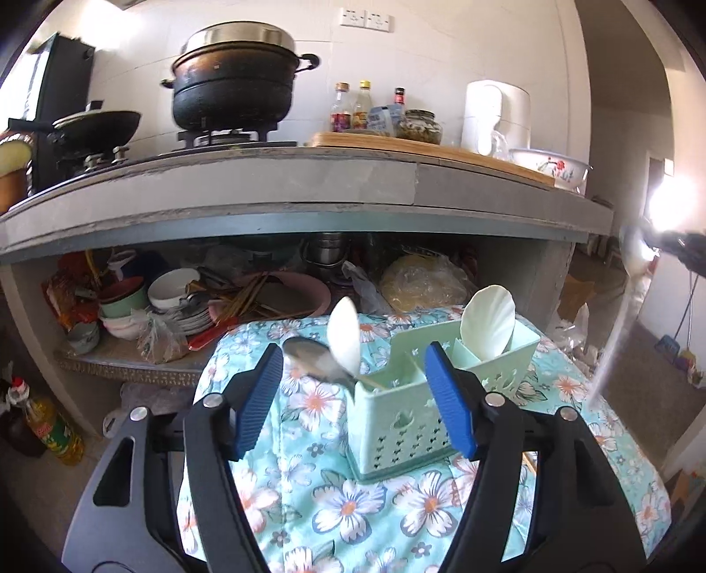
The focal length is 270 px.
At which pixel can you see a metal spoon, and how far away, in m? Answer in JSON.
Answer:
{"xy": [309, 357], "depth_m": 0.217}

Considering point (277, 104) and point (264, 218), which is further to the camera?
point (277, 104)

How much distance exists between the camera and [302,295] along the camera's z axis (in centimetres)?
64.1

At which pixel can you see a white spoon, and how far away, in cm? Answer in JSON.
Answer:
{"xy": [345, 337], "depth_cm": 21.1}

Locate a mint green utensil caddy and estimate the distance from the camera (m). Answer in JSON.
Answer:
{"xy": [406, 397], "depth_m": 0.174}

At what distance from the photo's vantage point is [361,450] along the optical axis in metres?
0.196

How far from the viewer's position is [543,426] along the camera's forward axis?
63 millimetres

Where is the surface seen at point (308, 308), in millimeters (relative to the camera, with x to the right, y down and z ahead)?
(-101, 61, 588)

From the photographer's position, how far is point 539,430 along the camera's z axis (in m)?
0.062

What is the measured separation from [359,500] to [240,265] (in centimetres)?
63.8

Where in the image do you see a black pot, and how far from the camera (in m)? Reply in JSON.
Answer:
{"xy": [234, 88], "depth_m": 0.353}

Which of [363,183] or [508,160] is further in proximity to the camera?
[508,160]

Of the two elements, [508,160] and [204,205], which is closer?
[204,205]

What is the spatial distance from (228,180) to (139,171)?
13.2cm

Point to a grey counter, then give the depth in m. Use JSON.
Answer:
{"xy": [309, 185], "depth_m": 0.301}

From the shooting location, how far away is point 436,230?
16.03 inches

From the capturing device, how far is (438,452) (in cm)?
23.3

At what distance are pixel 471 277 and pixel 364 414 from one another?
697mm

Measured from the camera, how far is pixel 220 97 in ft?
1.152

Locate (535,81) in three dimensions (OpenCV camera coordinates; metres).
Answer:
(0.828, -0.909, 0.770)

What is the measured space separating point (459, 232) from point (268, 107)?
0.424 metres

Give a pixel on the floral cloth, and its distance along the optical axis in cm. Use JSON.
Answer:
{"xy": [353, 498], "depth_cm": 19.4}

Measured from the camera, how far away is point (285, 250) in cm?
78.7
